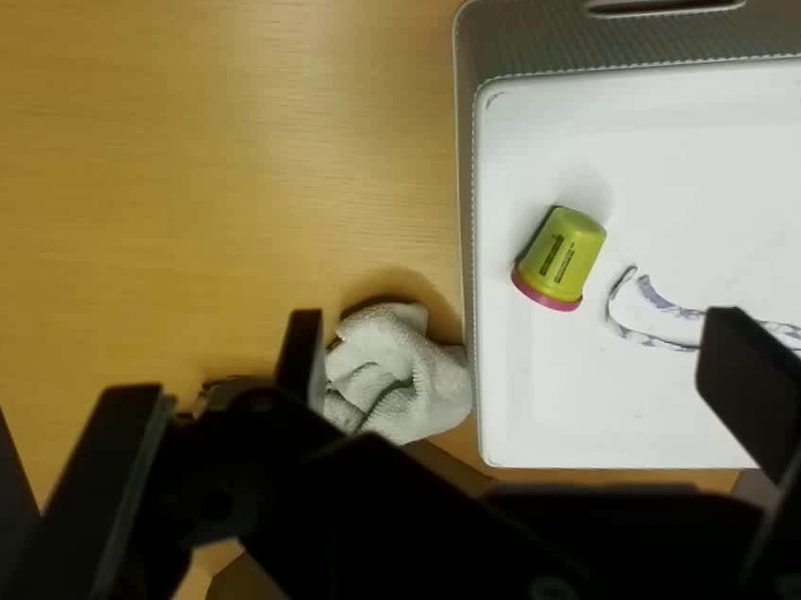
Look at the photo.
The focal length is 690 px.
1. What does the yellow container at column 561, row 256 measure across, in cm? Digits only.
4.4
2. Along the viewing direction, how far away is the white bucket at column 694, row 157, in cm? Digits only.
43.8
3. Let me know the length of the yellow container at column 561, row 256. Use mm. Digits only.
66
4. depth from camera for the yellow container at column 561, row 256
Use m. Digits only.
0.453
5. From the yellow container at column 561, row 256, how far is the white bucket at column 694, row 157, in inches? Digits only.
4.1
